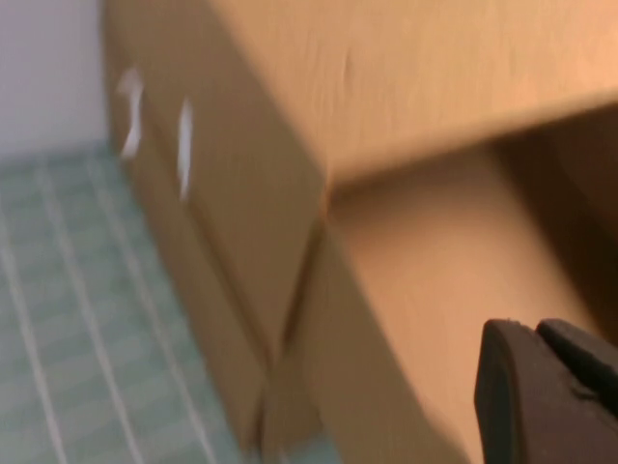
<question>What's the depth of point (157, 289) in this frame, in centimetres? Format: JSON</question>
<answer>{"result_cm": 49.3}</answer>
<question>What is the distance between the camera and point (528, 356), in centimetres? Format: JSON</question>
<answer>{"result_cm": 9.8}</answer>
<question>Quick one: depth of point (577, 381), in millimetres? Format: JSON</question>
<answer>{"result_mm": 92}</answer>
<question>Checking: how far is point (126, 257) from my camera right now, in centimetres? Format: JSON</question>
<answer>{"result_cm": 50.7}</answer>
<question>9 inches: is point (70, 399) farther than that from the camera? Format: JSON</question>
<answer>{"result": true}</answer>
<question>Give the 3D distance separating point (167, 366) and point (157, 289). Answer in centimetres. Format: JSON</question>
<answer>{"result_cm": 7.1}</answer>
